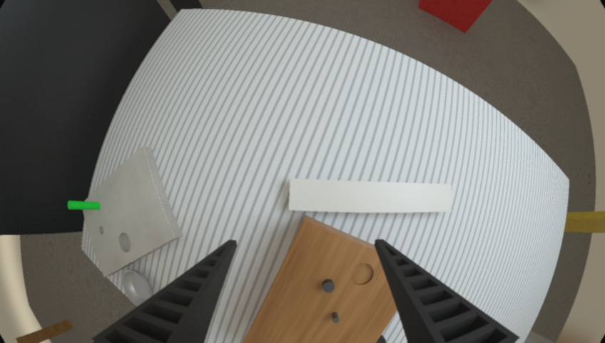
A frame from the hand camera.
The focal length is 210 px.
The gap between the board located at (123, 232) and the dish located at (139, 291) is 8 mm.
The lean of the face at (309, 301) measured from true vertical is 90 deg.
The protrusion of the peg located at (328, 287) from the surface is 8 mm.
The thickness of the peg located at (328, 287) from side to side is 10 mm.
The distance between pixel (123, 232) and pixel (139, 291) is 96 mm.
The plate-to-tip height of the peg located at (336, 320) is 12 mm.
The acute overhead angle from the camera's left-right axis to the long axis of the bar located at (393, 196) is 3 deg.
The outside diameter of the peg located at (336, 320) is 6 mm.
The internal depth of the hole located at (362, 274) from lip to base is 4 mm.
